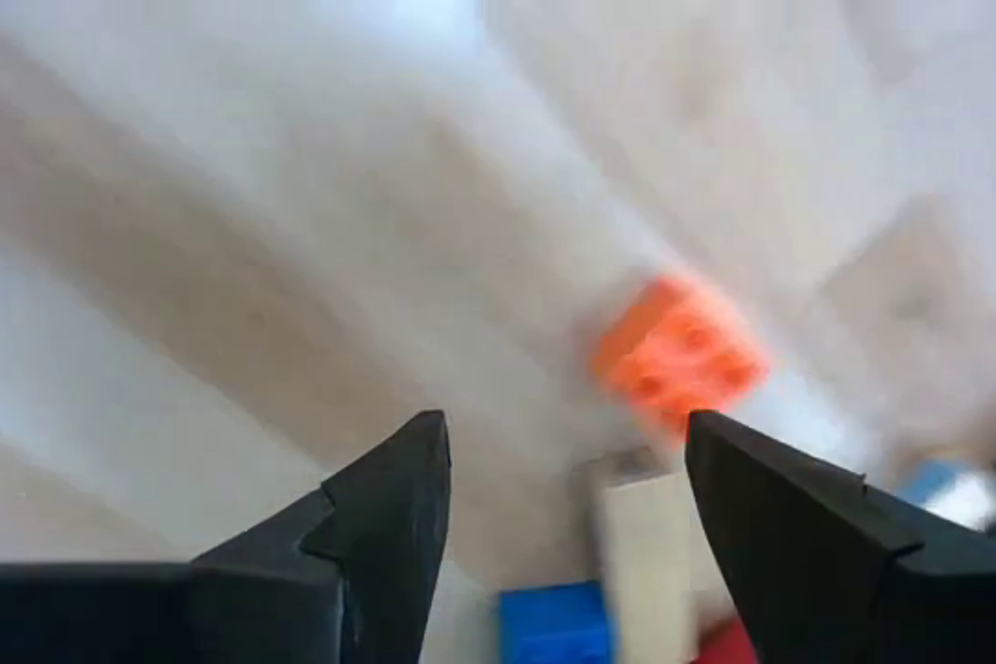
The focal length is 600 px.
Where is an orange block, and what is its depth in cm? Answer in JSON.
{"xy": [677, 360], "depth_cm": 15.0}
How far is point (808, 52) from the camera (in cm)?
14.3
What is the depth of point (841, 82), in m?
0.15
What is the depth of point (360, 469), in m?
0.08
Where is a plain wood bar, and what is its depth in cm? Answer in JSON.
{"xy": [640, 526], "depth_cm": 17.1}
